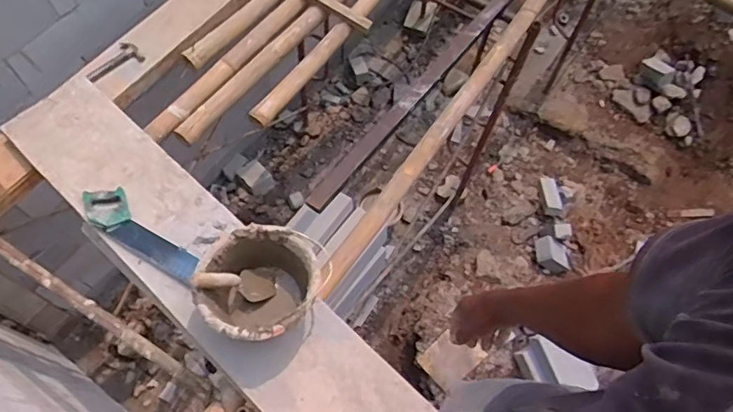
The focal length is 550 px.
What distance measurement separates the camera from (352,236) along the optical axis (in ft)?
5.874

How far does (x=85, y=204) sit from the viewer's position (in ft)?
5.441

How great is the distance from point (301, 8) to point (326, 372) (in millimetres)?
1504

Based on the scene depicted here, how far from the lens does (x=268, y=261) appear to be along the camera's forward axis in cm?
150.1

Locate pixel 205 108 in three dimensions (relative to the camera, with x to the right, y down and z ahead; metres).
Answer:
(-0.577, -0.351, 1.960)

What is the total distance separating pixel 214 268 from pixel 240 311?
15.7 centimetres

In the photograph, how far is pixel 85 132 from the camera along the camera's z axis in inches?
70.92

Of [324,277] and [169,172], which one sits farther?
[169,172]

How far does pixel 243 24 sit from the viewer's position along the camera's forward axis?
2.196 m

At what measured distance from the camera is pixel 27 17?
84.15 inches

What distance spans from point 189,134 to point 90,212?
490 mm

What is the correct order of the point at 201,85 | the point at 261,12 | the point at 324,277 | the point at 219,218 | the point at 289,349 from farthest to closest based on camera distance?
the point at 261,12
the point at 201,85
the point at 219,218
the point at 289,349
the point at 324,277

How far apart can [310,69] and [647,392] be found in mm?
1977

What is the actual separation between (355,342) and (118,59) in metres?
1.383

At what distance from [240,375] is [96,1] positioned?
5.869 feet

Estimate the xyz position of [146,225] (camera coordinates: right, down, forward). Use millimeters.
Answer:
(-670, 59, 1659)

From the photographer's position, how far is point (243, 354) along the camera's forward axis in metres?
1.467

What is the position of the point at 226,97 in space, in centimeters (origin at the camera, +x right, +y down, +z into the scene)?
(-51.8, -40.4, 202.4)

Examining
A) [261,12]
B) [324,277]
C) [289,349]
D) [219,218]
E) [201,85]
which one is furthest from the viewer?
[261,12]

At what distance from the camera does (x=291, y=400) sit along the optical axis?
4.763 feet

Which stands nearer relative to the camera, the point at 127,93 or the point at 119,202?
the point at 119,202

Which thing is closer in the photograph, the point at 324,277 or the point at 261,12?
the point at 324,277

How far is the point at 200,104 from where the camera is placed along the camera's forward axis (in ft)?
6.602
